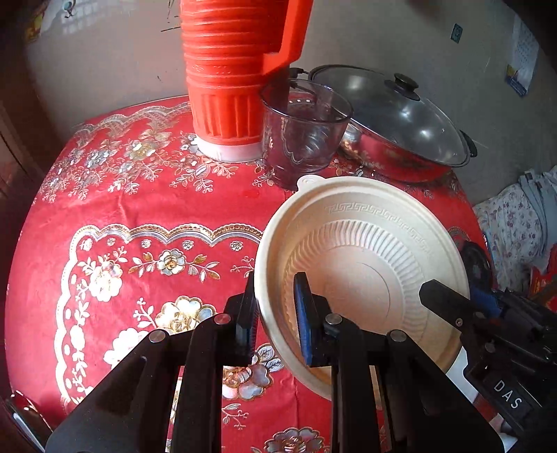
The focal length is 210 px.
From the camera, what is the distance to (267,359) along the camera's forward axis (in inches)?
6.20

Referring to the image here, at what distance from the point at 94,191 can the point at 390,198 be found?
36.0 cm

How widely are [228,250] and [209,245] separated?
0.066ft

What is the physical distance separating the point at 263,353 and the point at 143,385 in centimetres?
13.5

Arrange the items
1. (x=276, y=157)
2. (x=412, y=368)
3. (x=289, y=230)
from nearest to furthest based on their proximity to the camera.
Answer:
(x=412, y=368)
(x=289, y=230)
(x=276, y=157)

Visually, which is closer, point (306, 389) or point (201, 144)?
point (306, 389)

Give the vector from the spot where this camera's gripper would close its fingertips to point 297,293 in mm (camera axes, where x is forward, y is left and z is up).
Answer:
(-29, -10, 3)

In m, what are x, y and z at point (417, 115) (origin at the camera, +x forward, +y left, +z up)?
(0.277, -0.248, 0.197)

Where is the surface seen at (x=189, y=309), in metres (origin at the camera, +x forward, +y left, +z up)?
(0.172, 0.078, -0.073)

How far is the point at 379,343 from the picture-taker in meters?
0.069

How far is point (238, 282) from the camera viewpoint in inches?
7.44

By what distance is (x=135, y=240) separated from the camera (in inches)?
7.82

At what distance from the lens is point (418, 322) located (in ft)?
0.393

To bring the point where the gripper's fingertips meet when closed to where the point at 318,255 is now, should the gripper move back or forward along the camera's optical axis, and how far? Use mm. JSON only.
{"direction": "forward", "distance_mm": 21}

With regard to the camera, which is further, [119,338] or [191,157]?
[191,157]

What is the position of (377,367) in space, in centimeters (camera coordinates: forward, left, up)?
(6.4, -4.0, -5.4)

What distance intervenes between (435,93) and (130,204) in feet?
2.073

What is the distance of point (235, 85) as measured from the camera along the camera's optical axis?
17.1 cm

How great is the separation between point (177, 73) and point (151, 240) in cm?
34.2

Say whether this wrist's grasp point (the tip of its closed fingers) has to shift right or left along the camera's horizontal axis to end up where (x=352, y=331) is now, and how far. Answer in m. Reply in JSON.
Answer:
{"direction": "right", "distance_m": 0.029}

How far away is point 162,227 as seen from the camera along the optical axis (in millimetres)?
209

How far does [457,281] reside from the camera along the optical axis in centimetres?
10.6

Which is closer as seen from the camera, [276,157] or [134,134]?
[276,157]

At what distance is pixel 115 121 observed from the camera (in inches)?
12.33

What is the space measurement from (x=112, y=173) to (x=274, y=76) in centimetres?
26.0

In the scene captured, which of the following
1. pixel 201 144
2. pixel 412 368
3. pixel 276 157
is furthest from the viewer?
pixel 201 144

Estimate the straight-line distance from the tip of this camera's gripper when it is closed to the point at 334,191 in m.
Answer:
0.074
